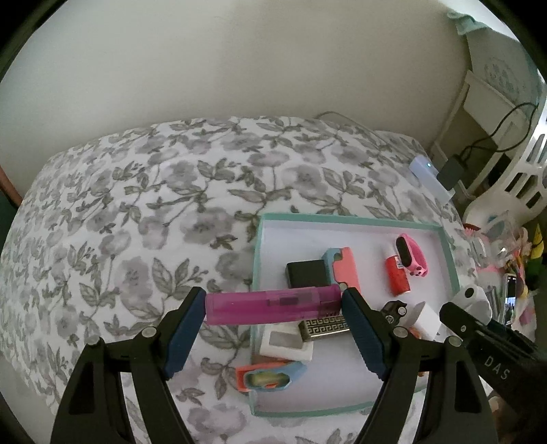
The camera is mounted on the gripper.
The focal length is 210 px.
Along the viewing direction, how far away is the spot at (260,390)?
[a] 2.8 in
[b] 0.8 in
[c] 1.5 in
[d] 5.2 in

d

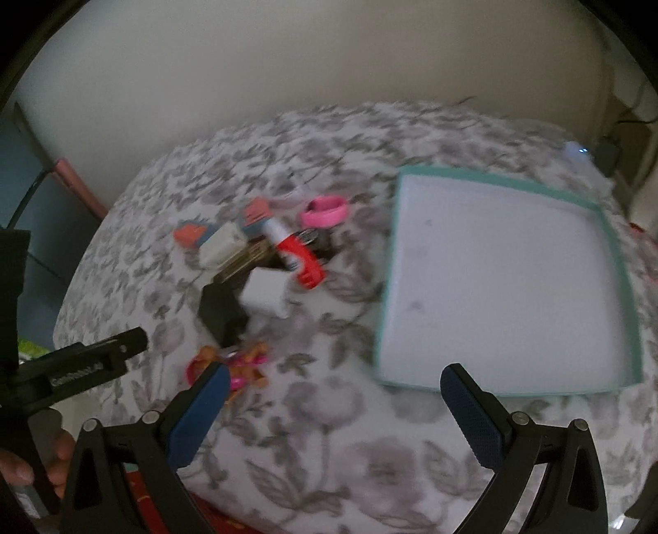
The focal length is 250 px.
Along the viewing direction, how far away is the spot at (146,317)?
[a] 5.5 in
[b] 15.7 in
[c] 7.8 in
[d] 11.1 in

d

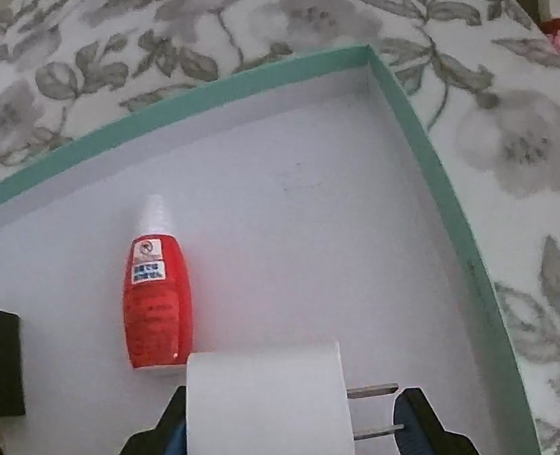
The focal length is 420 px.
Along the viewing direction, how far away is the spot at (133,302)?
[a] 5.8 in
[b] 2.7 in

a

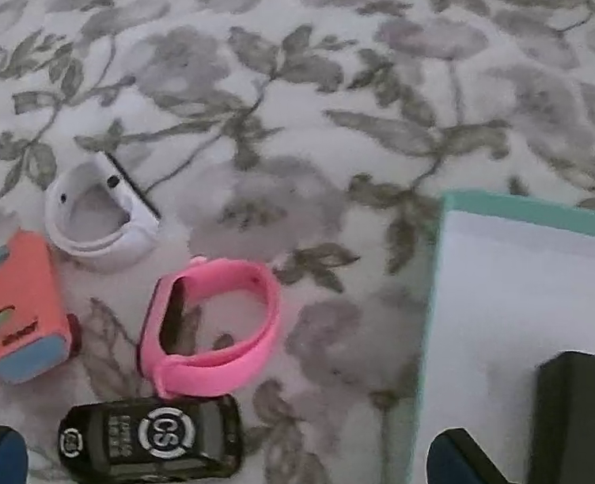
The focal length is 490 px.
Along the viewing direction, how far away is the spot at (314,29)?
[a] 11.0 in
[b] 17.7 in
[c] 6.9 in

a

